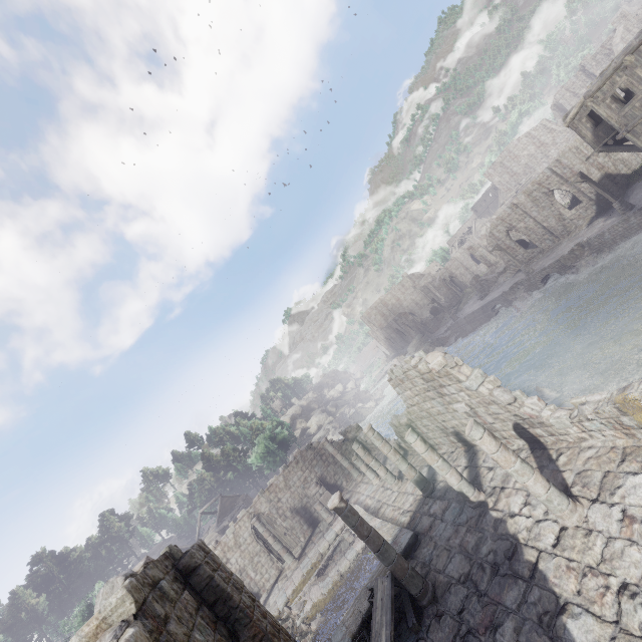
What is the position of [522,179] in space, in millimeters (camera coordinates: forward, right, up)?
(52469, 32875, 23201)

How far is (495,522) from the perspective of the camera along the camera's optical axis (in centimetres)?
1012

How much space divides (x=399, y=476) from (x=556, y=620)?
478 inches

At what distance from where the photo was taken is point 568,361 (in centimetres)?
2042

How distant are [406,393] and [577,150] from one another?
104 feet

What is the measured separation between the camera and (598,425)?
8.97 m

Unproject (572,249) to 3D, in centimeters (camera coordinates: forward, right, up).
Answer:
(2978, 2331, 665)

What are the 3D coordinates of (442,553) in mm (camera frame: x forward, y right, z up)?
(10906, 4141, -7890)

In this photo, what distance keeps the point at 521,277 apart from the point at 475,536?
33.7 metres

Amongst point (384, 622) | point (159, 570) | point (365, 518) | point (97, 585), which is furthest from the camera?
point (97, 585)

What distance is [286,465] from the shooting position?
25547mm

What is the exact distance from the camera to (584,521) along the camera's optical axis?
25.9ft

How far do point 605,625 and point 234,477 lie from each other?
77.4 metres

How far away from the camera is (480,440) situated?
27.6ft

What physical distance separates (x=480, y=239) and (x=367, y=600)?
5119 cm

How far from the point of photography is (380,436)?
49.1 feet

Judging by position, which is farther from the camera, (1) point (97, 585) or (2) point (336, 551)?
(1) point (97, 585)

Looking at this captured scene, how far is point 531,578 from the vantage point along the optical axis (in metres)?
7.91

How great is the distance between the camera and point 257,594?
22094 mm

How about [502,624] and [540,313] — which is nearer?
[502,624]

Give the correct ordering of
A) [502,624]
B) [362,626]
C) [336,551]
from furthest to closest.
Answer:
[336,551] > [362,626] > [502,624]

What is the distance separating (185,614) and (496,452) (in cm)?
755
